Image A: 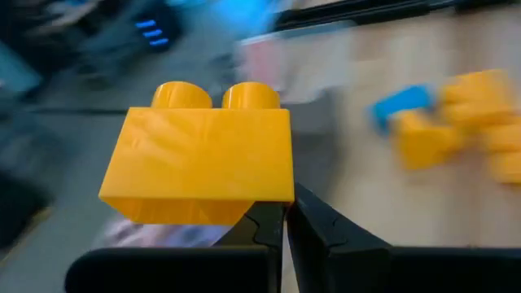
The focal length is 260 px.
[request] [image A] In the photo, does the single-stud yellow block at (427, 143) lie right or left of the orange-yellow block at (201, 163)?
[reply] Right
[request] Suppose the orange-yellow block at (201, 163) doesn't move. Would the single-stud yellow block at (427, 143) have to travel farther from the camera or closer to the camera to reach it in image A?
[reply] Closer
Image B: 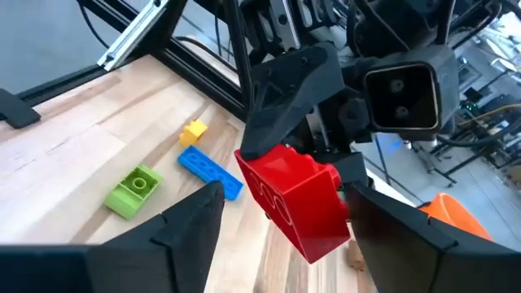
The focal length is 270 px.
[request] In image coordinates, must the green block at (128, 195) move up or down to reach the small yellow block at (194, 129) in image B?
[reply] Up
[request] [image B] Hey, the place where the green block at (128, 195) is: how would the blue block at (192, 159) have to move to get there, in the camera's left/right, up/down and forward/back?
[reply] 4 centimeters left, then 3 centimeters down, then 9 centimeters back
